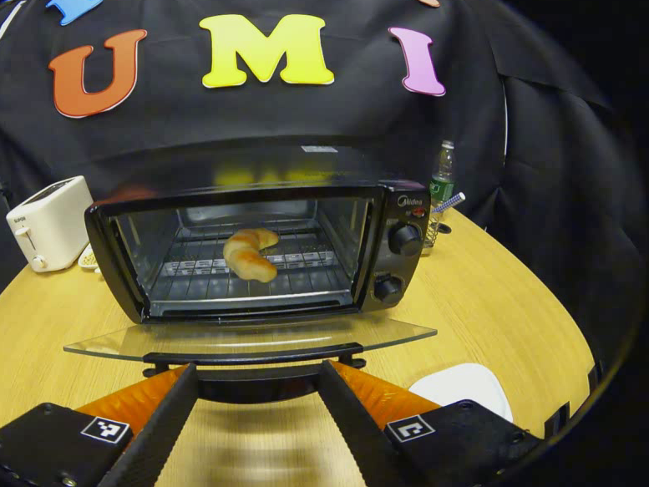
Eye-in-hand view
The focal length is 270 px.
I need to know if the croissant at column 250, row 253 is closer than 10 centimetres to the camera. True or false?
False
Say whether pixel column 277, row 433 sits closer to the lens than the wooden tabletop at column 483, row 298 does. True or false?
True
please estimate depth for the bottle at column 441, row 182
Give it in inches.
21.4 inches
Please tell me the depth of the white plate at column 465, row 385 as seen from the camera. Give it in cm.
22.3 centimetres
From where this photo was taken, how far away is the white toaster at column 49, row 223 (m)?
0.265 metres
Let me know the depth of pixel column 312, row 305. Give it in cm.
29.0 centimetres
